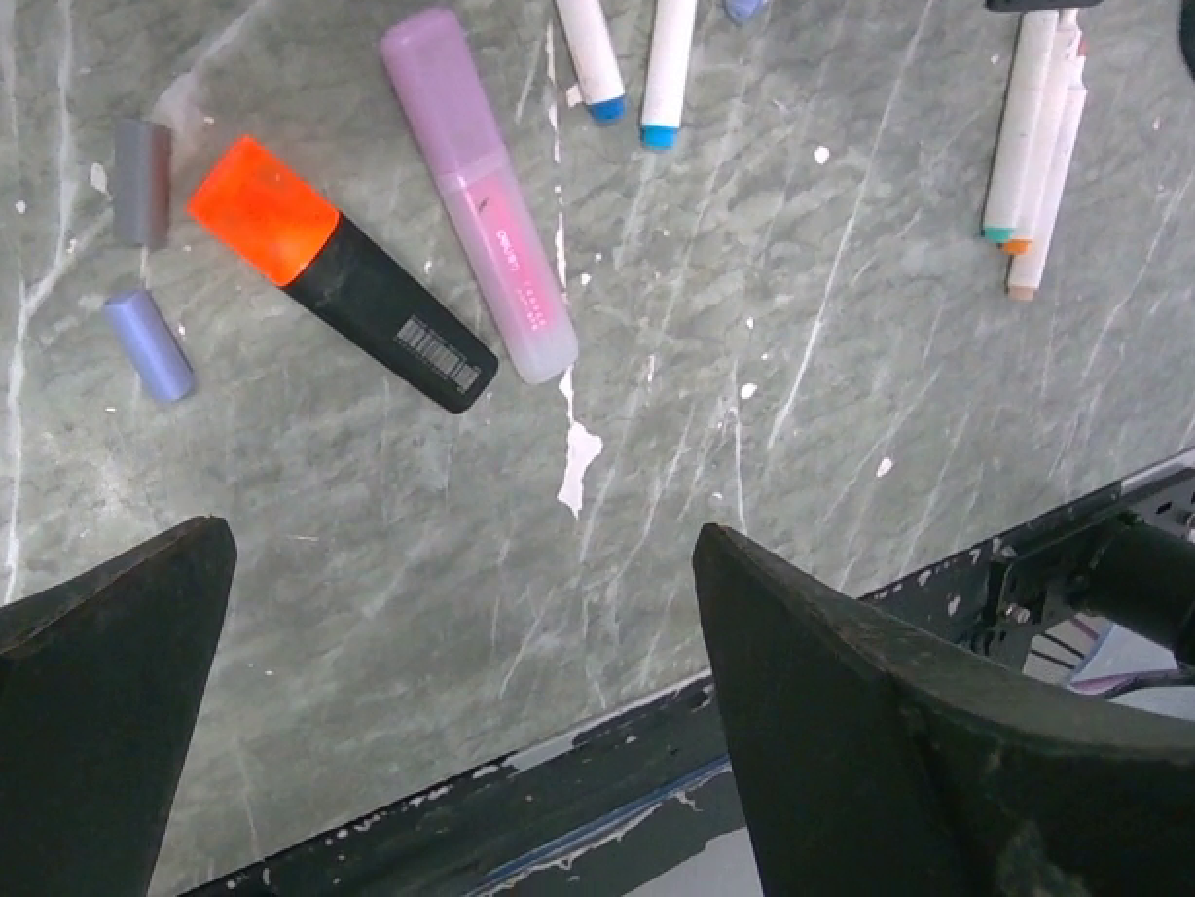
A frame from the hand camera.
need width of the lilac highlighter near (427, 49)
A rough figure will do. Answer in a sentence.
To grasp the lilac highlighter near (427, 49), the gripper must open about 2 cm.
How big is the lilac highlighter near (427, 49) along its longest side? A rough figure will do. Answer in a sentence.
The overall length of the lilac highlighter near (427, 49) works out to 12 cm.
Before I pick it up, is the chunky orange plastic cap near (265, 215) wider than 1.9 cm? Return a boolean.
True
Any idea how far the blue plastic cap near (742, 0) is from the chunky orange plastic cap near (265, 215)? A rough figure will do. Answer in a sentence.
Taking depth into account, the blue plastic cap near (742, 0) and the chunky orange plastic cap near (265, 215) are 17 cm apart.
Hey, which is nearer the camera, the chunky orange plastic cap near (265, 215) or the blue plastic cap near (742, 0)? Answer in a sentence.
The nearer to the camera, of the chunky orange plastic cap near (265, 215) and the blue plastic cap near (742, 0), is the chunky orange plastic cap.
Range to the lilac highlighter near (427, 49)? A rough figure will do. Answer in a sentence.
In camera coordinates, the lilac highlighter near (427, 49) has a depth of 22 cm.
